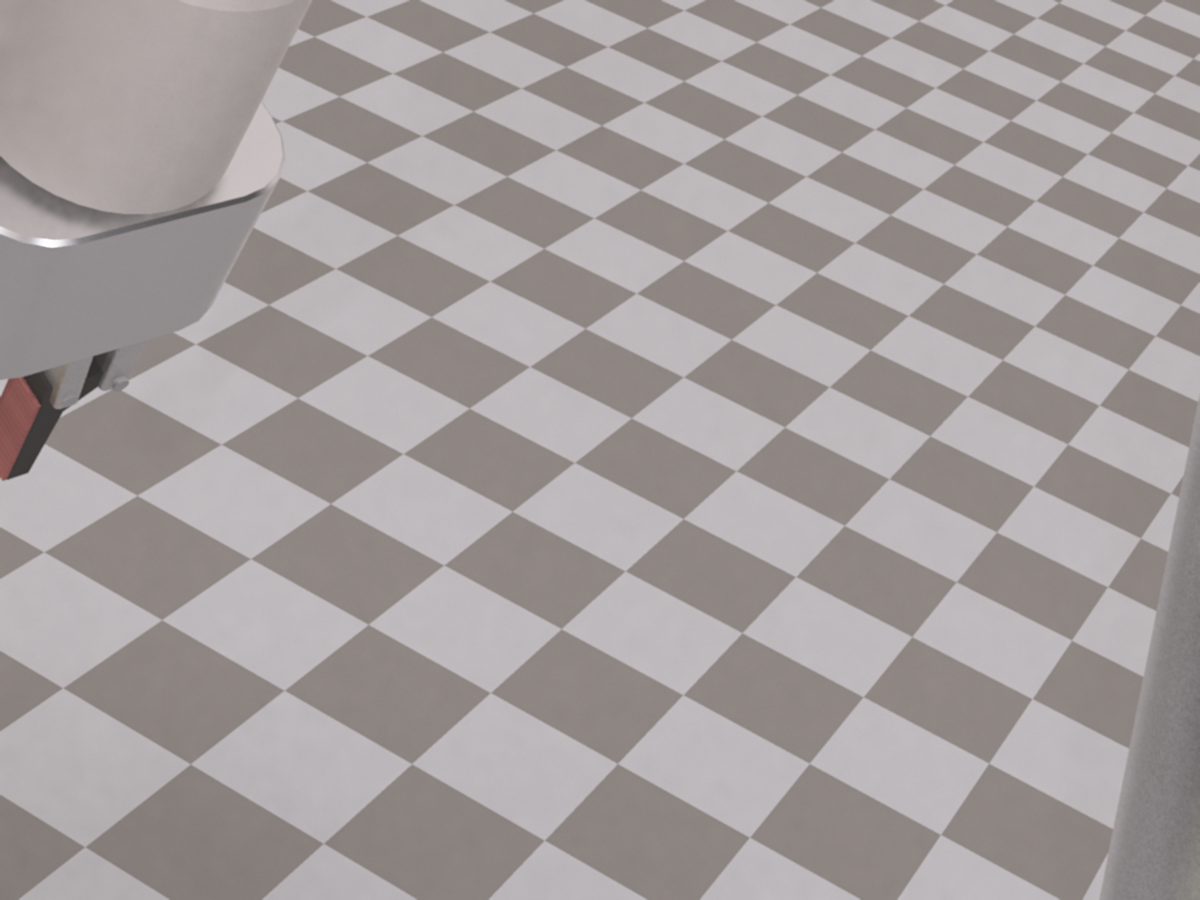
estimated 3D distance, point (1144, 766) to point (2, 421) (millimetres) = 346
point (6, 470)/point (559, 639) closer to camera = point (6, 470)
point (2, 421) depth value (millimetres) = 571
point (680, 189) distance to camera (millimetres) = 1121
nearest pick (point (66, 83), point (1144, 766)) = point (1144, 766)
